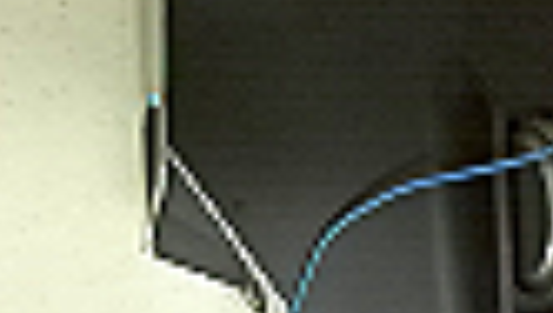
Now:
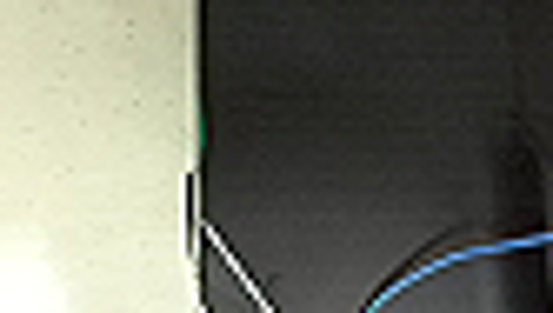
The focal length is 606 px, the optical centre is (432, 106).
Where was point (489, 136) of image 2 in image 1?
[440, 80]
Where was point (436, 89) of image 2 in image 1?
[392, 36]
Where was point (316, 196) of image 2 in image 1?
[278, 128]
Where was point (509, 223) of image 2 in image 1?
[458, 157]
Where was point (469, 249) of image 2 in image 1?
[422, 179]
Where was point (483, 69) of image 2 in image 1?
[435, 20]
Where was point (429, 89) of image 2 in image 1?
[386, 35]
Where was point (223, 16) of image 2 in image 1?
out of view
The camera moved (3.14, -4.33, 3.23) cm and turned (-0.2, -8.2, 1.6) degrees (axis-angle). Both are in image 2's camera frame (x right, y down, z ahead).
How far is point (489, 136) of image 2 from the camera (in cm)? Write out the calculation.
Match in image 1: (440, 80)
Lens distortion: small
Without the rotation = (440, 80) rotated by (0.2, 8.2, -1.6) degrees = (527, 76)
Parallax in y = 76 - 136 = -60 px
Pixels from centre = 76 - 106 = -30 px
Depth = (focal length * move down - pixels from centre * move ahead) / parallax = (606 * (-4.33) - (-30) * 3.23) / (-60) = (-2623.98 - (-96.9)) / (-60) = -2527.08 / (-60) = 42.1 cm
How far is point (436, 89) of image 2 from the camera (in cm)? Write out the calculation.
Match in image 1: (392, 36)
Lens distortion: small
Without the rotation = (392, 36) rotated by (0.2, 8.2, -1.6) degrees = (477, 34)
Parallax in y = 34 - 89 = -55 px
Pixels from centre = 34 - 106 = -72 px
Depth = (focal length * move down - pixels from centre * move ahead) / parallax = (606 * (-4.33) - (-72) * 3.23) / (-55) = (-2623.98 - (-232.56)) / (-55) = -2391.42 / (-55) = 43.5 cm
